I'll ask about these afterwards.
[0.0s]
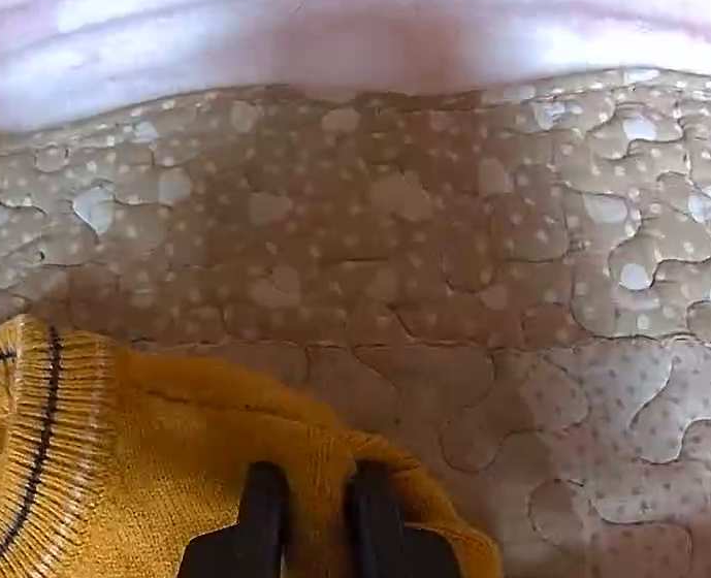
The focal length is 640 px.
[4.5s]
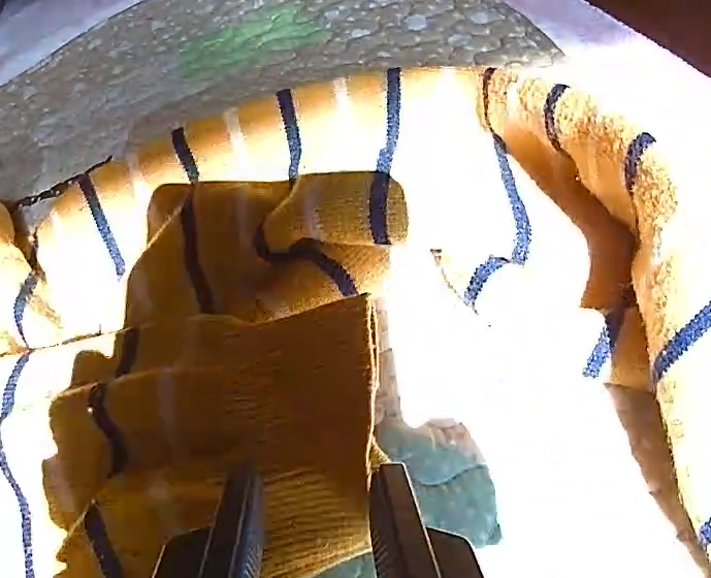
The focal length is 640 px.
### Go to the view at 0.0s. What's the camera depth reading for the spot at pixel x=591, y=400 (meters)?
0.140

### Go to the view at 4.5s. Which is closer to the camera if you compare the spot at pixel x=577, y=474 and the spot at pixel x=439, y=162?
spot at pixel x=577, y=474

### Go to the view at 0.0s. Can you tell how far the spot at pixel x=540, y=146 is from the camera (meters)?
0.182

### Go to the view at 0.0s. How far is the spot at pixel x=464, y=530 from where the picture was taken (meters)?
0.121

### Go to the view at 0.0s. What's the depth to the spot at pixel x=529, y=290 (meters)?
0.157

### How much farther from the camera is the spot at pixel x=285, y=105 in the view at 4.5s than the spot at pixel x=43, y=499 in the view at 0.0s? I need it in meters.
0.112

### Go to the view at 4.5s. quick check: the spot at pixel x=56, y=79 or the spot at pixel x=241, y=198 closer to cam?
spot at pixel x=241, y=198

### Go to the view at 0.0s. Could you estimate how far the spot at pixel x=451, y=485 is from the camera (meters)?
0.133

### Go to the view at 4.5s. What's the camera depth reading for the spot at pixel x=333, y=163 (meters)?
0.228

